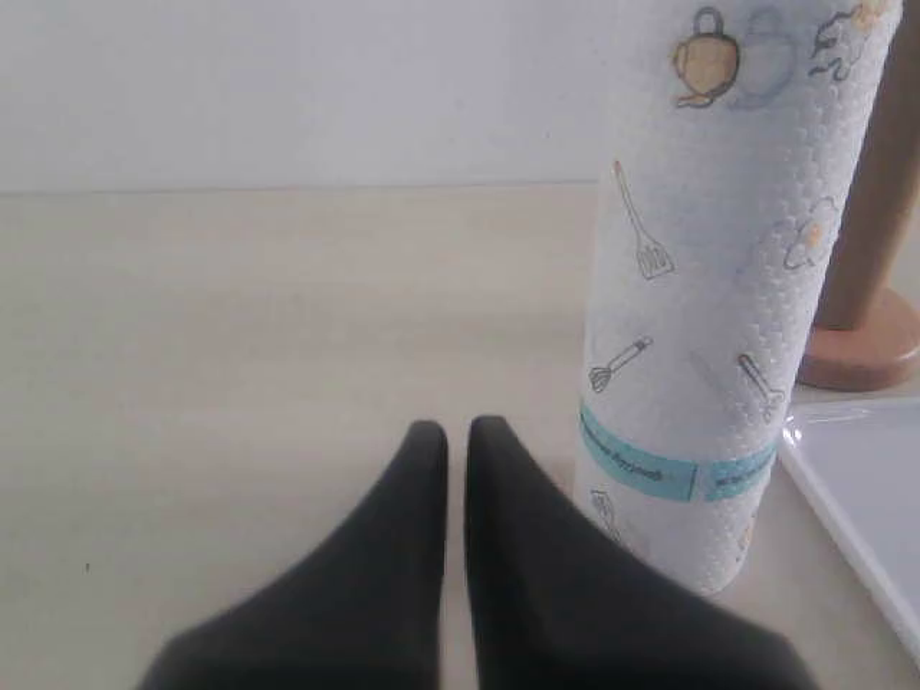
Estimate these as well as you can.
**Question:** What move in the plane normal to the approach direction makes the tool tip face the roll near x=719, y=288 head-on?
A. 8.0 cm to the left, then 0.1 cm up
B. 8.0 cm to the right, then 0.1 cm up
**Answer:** B. 8.0 cm to the right, then 0.1 cm up

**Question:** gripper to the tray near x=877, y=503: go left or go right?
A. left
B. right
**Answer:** B. right

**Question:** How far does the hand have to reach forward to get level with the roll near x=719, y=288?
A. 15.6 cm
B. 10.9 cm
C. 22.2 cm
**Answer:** B. 10.9 cm

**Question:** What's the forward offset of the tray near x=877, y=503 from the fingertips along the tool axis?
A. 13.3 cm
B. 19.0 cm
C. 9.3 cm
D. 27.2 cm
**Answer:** B. 19.0 cm

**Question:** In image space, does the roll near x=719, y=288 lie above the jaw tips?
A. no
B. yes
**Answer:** B. yes

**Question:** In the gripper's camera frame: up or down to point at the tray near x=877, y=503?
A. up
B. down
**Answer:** B. down

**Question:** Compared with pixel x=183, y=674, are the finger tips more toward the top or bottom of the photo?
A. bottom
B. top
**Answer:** B. top

